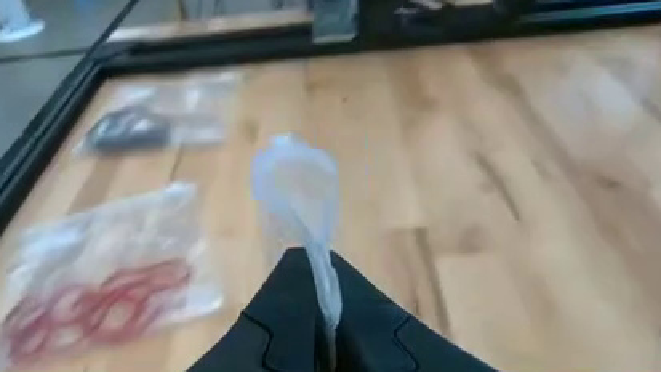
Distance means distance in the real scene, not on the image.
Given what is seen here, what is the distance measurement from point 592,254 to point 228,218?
0.270 metres

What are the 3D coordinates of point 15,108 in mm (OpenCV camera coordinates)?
(-1547, -382, 2369)

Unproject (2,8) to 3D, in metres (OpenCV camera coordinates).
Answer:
(-2.134, -1.155, 3.123)

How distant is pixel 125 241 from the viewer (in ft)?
1.348

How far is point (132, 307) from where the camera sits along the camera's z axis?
0.355m

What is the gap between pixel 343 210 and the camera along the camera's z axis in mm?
430

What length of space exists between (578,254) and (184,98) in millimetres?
439

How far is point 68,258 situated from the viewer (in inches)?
15.67

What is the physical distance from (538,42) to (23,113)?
2.398m

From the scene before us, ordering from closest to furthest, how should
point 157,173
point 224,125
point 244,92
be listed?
point 157,173
point 224,125
point 244,92

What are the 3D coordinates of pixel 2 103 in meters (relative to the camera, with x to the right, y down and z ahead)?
(-1.646, -0.415, 2.413)

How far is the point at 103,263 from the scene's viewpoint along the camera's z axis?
0.391 metres

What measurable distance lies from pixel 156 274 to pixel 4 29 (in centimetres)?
375.8

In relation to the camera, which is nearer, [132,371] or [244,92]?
[132,371]

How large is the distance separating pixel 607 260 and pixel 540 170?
0.104m

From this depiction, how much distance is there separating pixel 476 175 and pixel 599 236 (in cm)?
10.3

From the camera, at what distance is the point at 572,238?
39.2cm

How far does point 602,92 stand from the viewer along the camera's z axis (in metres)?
0.551

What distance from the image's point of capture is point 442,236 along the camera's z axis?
1.310 feet

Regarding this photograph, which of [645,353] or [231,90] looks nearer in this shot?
[645,353]

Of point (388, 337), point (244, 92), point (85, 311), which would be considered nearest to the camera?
point (388, 337)

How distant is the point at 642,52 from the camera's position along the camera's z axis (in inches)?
24.04

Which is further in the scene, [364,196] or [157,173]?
[157,173]
